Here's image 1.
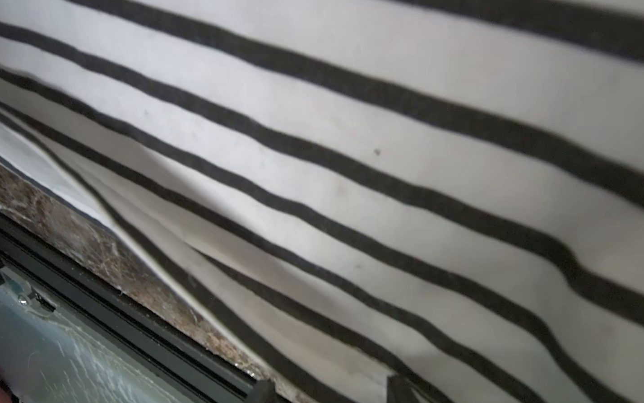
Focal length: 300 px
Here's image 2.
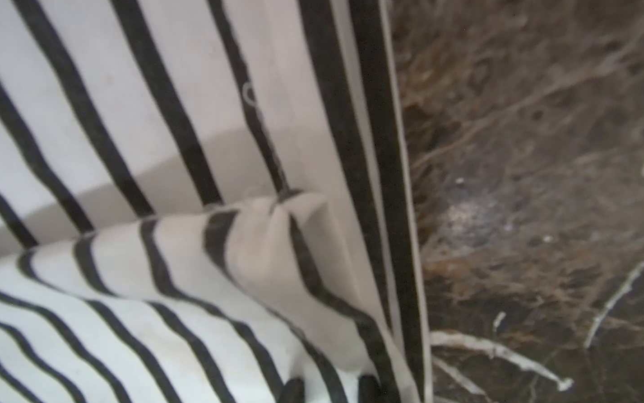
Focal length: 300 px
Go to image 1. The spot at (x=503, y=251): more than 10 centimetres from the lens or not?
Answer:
No.
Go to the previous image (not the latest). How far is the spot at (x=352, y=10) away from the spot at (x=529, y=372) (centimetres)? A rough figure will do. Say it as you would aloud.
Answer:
Nine centimetres.
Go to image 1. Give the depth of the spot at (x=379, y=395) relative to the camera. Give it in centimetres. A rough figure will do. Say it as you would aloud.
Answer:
Eleven centimetres.
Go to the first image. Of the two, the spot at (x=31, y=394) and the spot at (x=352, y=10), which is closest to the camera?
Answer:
The spot at (x=352, y=10).
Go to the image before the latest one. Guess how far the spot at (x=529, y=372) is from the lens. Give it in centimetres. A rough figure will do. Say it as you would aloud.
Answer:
Eight centimetres.
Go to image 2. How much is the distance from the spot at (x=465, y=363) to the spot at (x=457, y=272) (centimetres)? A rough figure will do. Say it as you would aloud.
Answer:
Three centimetres.
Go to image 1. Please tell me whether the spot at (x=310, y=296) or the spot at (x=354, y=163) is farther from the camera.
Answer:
The spot at (x=310, y=296).
